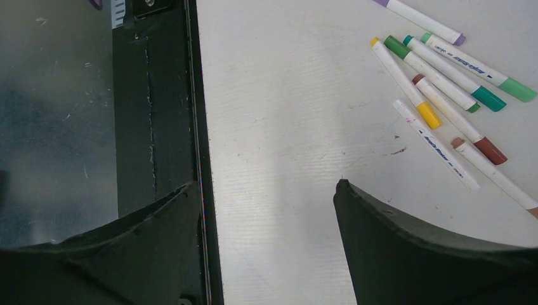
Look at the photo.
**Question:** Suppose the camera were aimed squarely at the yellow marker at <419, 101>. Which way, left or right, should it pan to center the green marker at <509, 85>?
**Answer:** right

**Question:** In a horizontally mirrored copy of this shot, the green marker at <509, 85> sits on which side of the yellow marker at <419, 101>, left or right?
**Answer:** left

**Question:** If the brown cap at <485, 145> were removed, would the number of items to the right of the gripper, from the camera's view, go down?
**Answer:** yes

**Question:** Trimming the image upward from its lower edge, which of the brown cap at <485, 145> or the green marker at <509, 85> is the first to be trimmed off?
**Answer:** the brown cap

